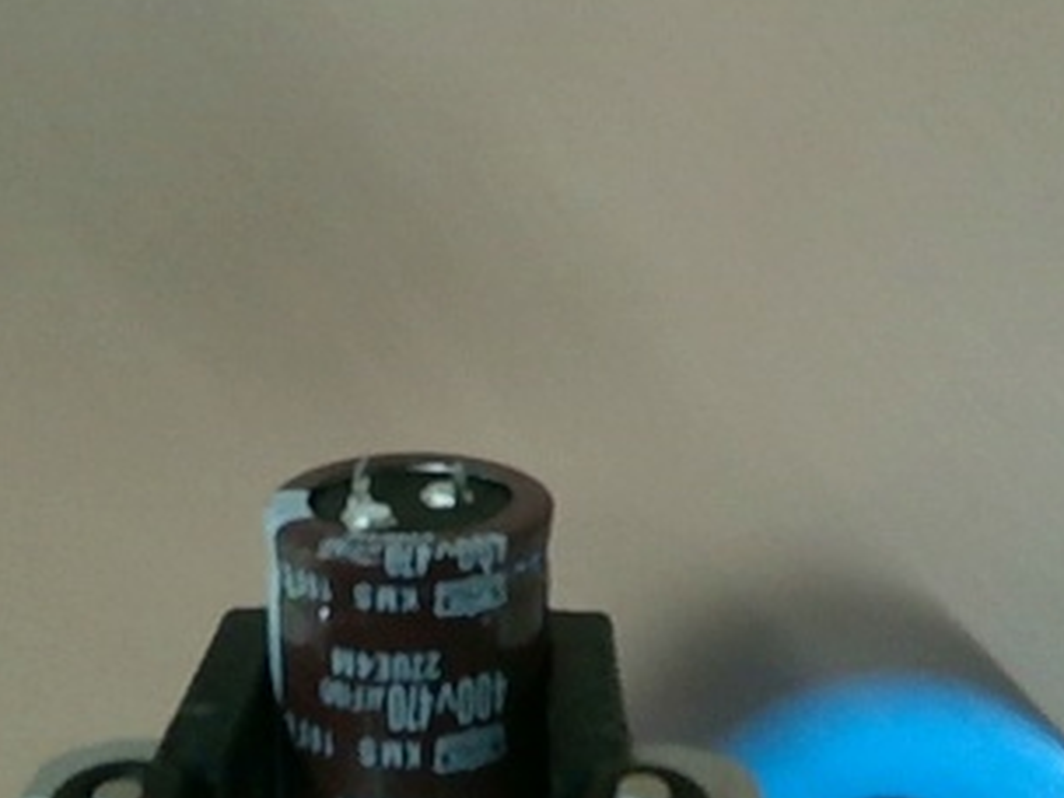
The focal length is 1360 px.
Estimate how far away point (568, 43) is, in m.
0.25
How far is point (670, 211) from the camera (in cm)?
24.6
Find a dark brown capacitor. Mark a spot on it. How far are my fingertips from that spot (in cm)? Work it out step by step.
Where the fingertips would meet: pixel (412, 737), depth ≈ 16.4 cm
Dark brown capacitor: pixel (407, 701), depth ≈ 13.2 cm
Ahead = object depth - fingertip depth = 13.2 - 16.4 = -3.2 cm
Right of the fingertips ≈ 0.2 cm
Down from the fingertips ≈ -1.6 cm
Distance = √(ahead² + right² + down²) = √((-3.2)² + 0.2² + (-1.6)²) = 3.6 cm
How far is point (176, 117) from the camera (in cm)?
26.1
